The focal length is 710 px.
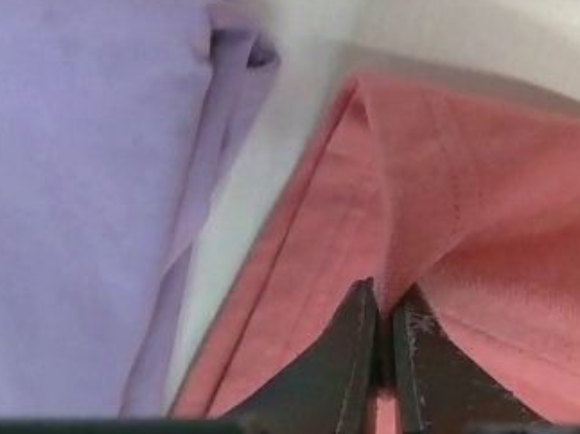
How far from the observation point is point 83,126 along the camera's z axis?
0.199 meters

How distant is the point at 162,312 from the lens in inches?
8.55

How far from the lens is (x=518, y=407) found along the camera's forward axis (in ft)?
0.266

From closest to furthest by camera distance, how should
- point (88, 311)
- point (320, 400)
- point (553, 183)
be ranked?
point (320, 400) → point (553, 183) → point (88, 311)

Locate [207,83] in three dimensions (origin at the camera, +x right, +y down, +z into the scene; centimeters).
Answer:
(-2.0, -3.4, 18.5)

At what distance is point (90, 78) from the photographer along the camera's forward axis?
0.194 meters

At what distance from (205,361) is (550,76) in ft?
0.434

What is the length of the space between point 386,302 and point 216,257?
0.097 meters

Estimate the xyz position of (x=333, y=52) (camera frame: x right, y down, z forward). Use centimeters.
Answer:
(1.3, -4.7, 20.4)

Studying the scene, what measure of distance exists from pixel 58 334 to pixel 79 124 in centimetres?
6.1

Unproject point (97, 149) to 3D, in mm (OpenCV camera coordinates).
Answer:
(-51, -18, 199)

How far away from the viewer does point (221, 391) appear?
0.221 m

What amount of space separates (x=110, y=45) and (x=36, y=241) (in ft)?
0.198

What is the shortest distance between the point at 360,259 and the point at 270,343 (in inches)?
1.51

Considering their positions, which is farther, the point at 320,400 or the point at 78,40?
the point at 78,40

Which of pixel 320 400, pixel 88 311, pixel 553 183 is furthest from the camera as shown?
pixel 88 311

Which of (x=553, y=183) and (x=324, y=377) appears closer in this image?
(x=324, y=377)

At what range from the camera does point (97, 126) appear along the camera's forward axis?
0.646 feet

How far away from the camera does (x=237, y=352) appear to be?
21.8 centimetres

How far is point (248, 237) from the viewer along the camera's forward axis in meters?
0.220

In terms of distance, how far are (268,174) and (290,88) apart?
2.6cm

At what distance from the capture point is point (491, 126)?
0.596ft

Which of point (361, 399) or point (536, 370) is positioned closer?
point (361, 399)
